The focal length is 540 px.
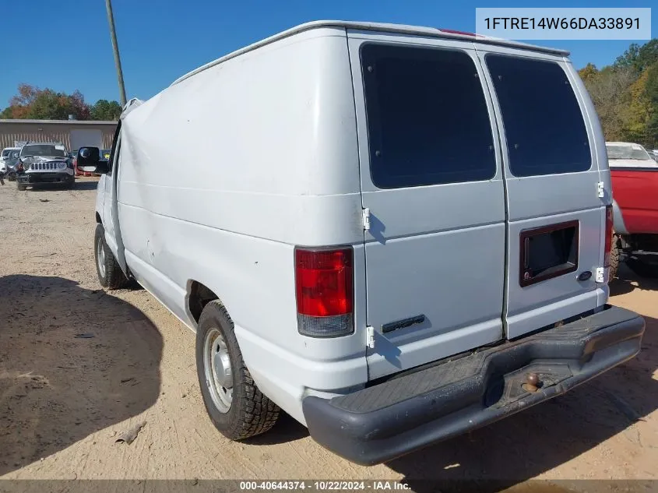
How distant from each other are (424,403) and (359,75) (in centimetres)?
150

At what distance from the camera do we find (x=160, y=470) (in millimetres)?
3121

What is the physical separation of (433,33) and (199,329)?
7.40ft

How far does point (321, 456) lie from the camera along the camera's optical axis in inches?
126

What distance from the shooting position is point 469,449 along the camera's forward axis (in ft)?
10.7

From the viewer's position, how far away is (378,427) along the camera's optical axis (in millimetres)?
2258

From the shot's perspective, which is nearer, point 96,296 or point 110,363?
point 110,363

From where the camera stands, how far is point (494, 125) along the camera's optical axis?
289 cm

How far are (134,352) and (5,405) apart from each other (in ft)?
3.73

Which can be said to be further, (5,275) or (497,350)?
(5,275)

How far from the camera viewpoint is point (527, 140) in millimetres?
3047

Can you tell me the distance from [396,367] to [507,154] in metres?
1.29

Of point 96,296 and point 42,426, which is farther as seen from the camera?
point 96,296

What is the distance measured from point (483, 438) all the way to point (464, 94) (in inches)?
82.1

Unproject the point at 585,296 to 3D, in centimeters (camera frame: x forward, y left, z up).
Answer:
(337, -161, -31)

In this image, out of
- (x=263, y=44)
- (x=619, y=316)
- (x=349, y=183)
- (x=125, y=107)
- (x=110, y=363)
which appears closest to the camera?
(x=349, y=183)

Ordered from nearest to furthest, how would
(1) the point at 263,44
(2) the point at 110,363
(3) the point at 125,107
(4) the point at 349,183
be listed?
(4) the point at 349,183 < (1) the point at 263,44 < (2) the point at 110,363 < (3) the point at 125,107

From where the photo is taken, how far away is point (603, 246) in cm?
343

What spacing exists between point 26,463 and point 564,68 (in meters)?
4.09

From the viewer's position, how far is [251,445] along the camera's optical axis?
3.32m

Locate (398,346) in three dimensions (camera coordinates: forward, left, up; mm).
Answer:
(2584, -332, -478)

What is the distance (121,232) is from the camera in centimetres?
536

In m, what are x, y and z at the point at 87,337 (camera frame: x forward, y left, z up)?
(5.12, 2.30, -0.87)
